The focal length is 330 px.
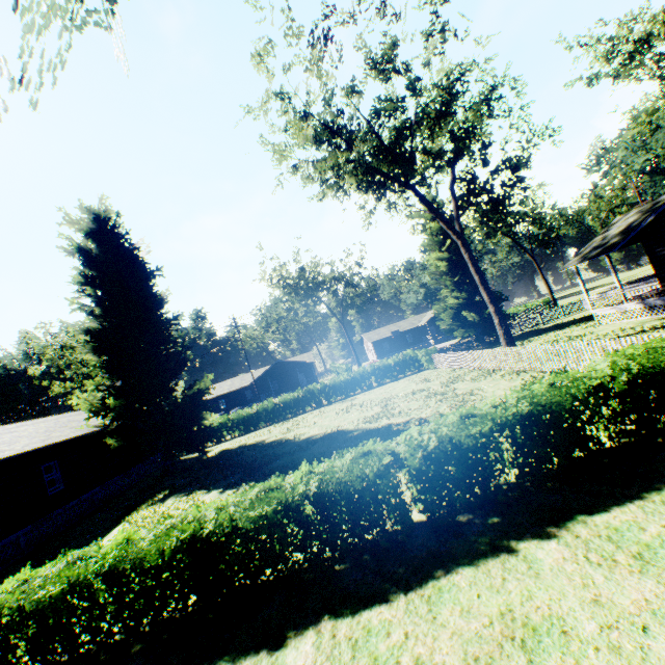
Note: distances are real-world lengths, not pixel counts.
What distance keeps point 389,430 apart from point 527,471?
27.5ft

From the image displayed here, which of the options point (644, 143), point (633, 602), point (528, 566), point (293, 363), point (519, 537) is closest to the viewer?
point (633, 602)

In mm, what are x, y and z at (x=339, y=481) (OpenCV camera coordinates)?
(131, 2882, 6426)

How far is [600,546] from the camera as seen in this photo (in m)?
4.84

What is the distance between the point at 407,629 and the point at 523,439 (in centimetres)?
393

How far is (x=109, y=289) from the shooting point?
22891 millimetres

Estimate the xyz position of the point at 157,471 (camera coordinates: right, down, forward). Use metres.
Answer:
(-13.98, 11.08, 26.55)

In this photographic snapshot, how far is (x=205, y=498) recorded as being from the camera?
564 inches

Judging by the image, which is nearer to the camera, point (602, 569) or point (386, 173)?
point (602, 569)

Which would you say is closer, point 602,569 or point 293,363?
point 602,569

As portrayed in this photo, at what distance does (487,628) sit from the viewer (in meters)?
4.20

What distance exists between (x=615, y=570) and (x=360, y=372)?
2782 cm

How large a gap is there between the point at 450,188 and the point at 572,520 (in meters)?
21.1

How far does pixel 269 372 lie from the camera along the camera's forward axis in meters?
56.2

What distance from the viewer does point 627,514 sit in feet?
17.2

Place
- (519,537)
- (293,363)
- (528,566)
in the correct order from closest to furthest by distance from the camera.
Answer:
1. (528,566)
2. (519,537)
3. (293,363)

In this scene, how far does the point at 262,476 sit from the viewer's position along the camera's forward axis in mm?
14609

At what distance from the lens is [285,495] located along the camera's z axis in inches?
252

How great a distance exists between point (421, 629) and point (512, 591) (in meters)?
1.36

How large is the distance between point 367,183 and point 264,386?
1787 inches

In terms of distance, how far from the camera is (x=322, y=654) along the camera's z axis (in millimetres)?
4656

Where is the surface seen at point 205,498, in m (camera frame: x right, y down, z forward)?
(-5.48, 7.14, 14.32)

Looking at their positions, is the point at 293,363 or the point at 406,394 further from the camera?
the point at 293,363
